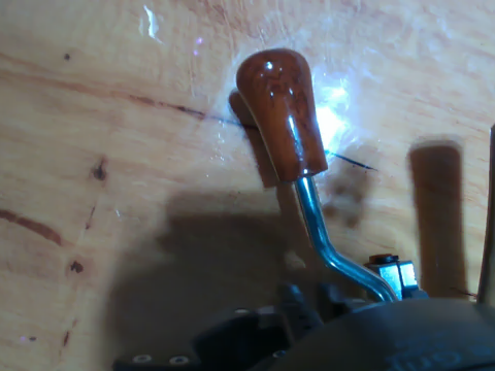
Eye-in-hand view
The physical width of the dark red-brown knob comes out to 3.4 cm.
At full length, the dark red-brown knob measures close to 7.2 cm.
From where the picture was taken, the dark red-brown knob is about 25.1 cm away.
